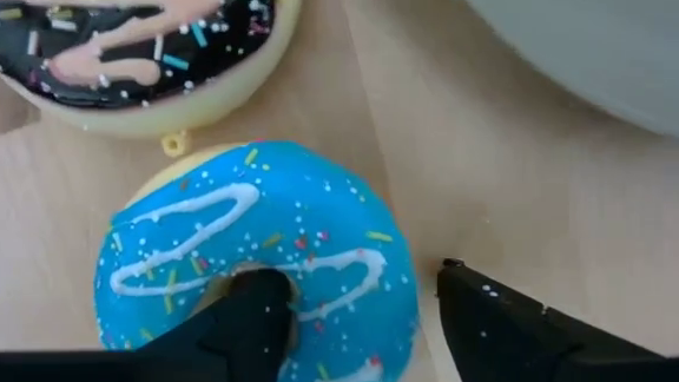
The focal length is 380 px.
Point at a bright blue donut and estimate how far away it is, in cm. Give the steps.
Location: (183, 243)
Endpoints: (120, 211), (415, 337)
Size in pixels = sqrt((415 - 120)^2 + (337 - 211)^2) = 321 px
Actual size ≈ 7.5 cm
Distance = focal length * actual size / size in pixels = 380 * 7.5 / 321 = 8.9 cm
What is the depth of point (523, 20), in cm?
8.9
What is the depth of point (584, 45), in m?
0.089
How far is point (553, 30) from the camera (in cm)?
8.9
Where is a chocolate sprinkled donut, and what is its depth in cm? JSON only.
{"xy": [123, 53], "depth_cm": 8.3}
